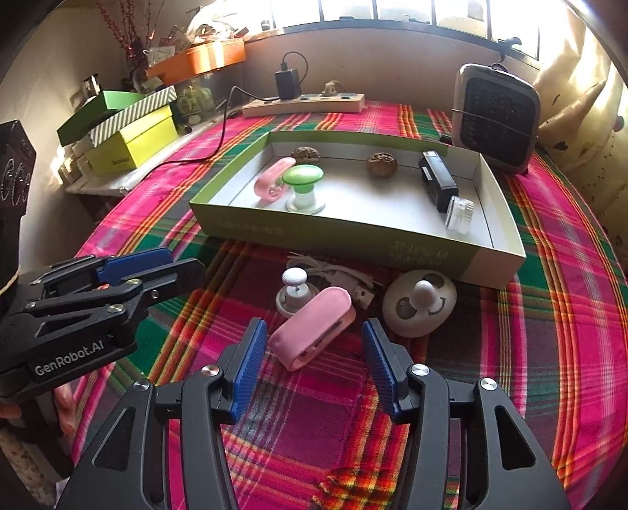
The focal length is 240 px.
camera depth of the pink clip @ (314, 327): 0.11 m
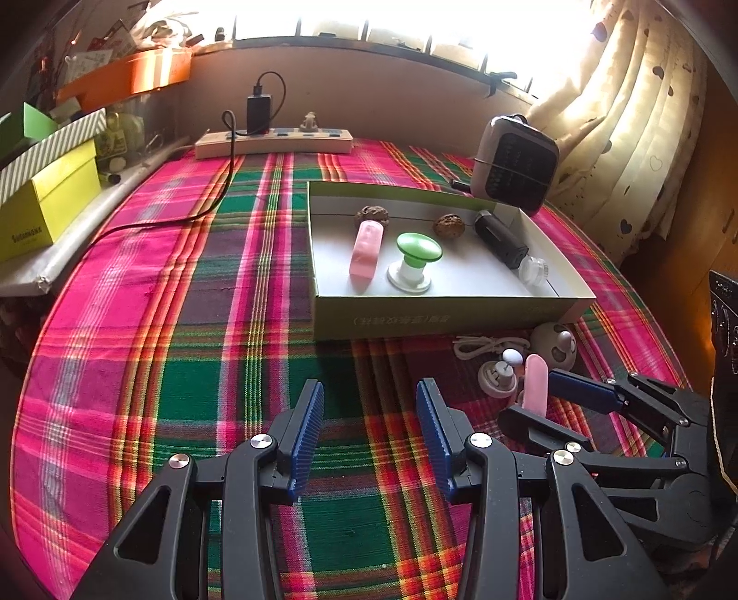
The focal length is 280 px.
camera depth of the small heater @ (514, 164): 0.30 m
